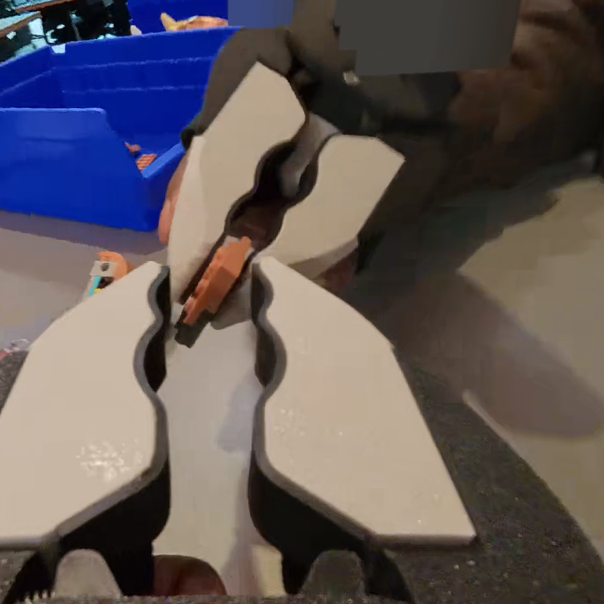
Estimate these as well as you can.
how far away is the blue bin located at x=39, y=153 from the camera in this shot
A: 9.9 cm B: 35.8 cm C: 68.0 cm D: 18.9 cm
Answer:
B
How do the grey table located at x=548, y=350 and the brick located at x=214, y=278 compare, which is closer to the camera?
A: the grey table B: the brick
Answer:
B
How much distance separates the camera from the surface at x=48, y=336?
A: 18.0 cm B: 9.0 cm
Answer:
B
what is distance of the surface at x=527, y=91 to the camera
A: 33.0 cm B: 23.5 cm C: 16.8 cm D: 12.0 cm
Answer:
A
Taking 10 cm as the threshold, is the surface at x=375, y=281 beyond it from the camera?
A: No B: Yes
Answer:
B
4.3 cm: is the surface at x=377, y=491 farther than that from the camera?
A: Yes B: No
Answer:
A
depth of the surface at x=173, y=464
A: 46.4 cm B: 21.7 cm C: 4.7 cm D: 10.1 cm
Answer:
B
Give me the range from the camera to the surface at x=384, y=251.
A: 11.2 cm B: 19.3 cm C: 33.2 cm
Answer:
C
